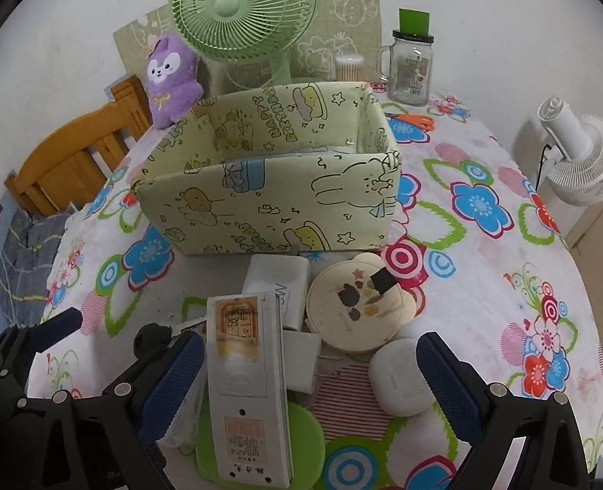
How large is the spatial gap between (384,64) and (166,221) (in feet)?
1.781

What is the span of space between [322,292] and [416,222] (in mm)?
118

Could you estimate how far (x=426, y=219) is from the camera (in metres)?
0.233

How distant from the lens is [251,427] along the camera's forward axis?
0.381 ft

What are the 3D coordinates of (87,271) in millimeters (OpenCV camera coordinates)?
(-288, 30, 258)

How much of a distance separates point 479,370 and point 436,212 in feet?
0.520

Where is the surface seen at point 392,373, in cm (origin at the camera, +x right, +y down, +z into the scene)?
(5.8, 8.2, 14.4)

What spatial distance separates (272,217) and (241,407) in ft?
0.419

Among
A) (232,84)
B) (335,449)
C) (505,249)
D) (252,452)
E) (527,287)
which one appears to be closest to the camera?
(252,452)

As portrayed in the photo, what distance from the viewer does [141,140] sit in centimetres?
47.0

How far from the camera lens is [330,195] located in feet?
0.546

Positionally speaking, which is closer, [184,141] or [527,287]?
[527,287]

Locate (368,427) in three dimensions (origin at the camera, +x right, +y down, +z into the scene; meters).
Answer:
(0.044, 0.121, 0.137)

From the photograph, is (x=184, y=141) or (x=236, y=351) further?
(x=184, y=141)

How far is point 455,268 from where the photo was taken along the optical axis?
196 millimetres

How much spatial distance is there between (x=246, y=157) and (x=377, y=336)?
258 millimetres

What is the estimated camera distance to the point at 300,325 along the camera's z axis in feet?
0.560

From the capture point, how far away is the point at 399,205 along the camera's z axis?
24.9 centimetres

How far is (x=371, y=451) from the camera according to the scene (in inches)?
4.97

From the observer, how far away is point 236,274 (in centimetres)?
22.4

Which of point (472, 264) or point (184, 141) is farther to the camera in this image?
point (184, 141)

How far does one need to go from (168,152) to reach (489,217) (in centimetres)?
33.2

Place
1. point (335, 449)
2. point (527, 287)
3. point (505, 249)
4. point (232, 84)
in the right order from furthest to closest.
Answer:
1. point (232, 84)
2. point (505, 249)
3. point (527, 287)
4. point (335, 449)
